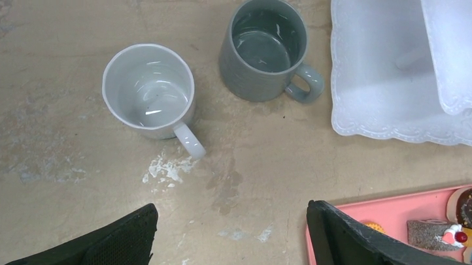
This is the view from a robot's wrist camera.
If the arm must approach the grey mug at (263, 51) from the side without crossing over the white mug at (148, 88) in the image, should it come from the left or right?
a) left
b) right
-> b
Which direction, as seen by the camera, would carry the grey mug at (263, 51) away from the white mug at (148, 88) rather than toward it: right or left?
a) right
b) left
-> a
